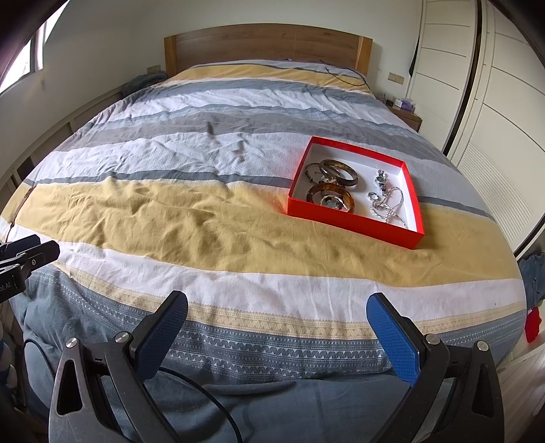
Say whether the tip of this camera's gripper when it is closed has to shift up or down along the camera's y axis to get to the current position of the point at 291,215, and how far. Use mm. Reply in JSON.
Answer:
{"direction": "up", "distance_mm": 59}

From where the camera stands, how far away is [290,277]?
0.227m

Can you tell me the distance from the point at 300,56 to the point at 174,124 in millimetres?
1471

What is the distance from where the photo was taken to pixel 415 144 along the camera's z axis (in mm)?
520

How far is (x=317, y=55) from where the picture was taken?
127.3cm

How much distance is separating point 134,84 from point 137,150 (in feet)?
5.616

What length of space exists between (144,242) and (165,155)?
0.241 meters

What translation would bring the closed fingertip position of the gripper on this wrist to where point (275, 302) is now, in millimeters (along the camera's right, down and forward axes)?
(-3, 34, 74)

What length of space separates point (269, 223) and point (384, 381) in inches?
9.39

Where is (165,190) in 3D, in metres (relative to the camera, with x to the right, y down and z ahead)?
(-0.188, -0.070, 0.313)

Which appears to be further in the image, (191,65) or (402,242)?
(191,65)

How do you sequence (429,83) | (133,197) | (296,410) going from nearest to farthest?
1. (296,410)
2. (133,197)
3. (429,83)

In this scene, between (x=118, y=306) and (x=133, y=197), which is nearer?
(x=118, y=306)

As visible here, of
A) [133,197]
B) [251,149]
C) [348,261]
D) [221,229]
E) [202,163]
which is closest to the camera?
[348,261]

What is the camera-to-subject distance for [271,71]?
1.135 meters

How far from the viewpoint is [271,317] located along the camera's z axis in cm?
19.0

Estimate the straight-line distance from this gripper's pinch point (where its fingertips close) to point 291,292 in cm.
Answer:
8.9

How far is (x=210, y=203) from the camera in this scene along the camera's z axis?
0.300m

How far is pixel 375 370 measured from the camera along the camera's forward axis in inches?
6.36

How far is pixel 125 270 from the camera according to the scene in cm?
21.2

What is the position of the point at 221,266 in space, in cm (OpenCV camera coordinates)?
(-6.5, 4.1, 23.8)

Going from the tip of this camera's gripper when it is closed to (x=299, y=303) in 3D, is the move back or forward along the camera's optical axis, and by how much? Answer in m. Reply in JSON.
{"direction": "forward", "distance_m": 0.075}

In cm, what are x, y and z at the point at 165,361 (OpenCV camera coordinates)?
(-11.2, 12.9, 15.9)

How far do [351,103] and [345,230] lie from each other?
0.866 meters

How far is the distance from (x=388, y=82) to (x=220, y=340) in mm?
2244

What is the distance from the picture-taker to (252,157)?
0.387 m
